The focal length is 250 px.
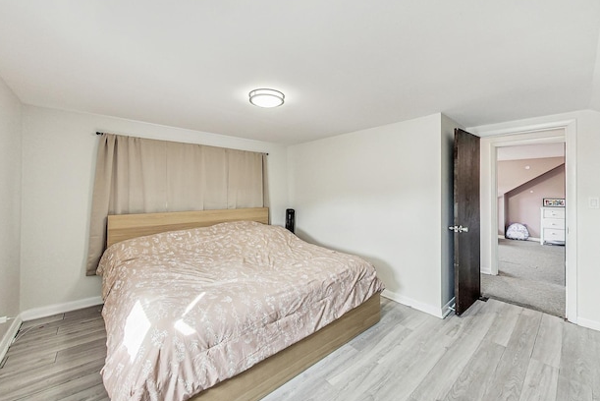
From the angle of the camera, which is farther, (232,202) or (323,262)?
(232,202)

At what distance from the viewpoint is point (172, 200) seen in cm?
334

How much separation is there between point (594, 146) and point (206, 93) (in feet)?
12.1

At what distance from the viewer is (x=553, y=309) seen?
9.30 feet

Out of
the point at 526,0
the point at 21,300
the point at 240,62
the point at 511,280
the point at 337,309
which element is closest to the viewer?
the point at 526,0

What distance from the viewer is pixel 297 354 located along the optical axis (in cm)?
188

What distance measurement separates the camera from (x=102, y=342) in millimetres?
2240

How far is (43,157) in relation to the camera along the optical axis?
2.60m

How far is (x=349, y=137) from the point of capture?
361cm

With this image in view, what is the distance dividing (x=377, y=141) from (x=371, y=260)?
1.58 m

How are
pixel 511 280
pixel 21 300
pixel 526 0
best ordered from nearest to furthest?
pixel 526 0
pixel 21 300
pixel 511 280

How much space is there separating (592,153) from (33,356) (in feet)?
17.3

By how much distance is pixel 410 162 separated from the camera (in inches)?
116

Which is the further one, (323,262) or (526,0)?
(323,262)

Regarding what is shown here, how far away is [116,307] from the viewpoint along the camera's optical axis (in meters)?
1.84

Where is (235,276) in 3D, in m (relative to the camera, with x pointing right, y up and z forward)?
(-0.56, -0.66, 2.19)

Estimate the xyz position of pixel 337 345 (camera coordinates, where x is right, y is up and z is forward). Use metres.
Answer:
(0.32, -1.25, 2.19)

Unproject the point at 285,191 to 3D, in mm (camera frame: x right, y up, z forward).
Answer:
(-268, 173, 4601)

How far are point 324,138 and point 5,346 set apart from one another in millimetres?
3984

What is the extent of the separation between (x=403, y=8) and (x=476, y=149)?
2.63 metres

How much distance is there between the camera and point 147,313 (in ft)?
4.94

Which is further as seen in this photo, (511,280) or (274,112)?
(511,280)

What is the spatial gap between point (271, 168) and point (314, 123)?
1516 mm
